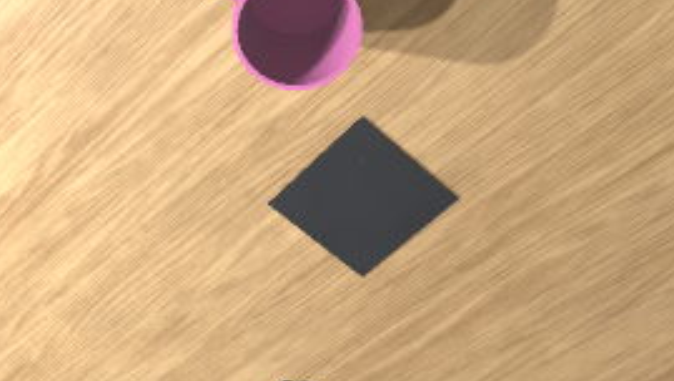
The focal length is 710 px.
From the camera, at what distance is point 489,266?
0.537 metres

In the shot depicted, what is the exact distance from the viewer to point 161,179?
0.483 m

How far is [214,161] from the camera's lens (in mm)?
478

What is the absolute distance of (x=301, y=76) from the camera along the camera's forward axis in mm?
373

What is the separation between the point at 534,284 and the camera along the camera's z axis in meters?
0.547

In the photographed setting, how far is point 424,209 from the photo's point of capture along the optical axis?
0.505m

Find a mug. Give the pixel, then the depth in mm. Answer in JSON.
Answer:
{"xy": [286, 8], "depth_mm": 420}

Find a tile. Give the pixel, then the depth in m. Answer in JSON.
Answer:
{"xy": [362, 199], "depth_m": 0.498}
